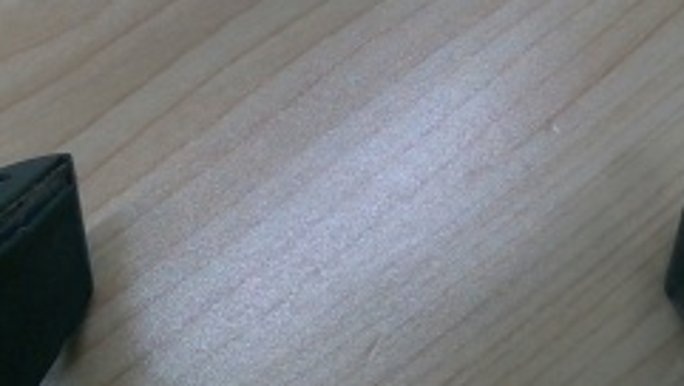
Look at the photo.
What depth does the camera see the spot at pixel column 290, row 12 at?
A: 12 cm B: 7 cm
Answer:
A
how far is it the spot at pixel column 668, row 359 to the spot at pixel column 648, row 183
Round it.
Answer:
3 cm.
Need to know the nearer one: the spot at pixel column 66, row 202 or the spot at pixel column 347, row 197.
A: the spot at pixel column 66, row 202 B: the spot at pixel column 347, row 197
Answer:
A
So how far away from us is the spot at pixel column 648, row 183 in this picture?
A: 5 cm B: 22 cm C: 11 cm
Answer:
C
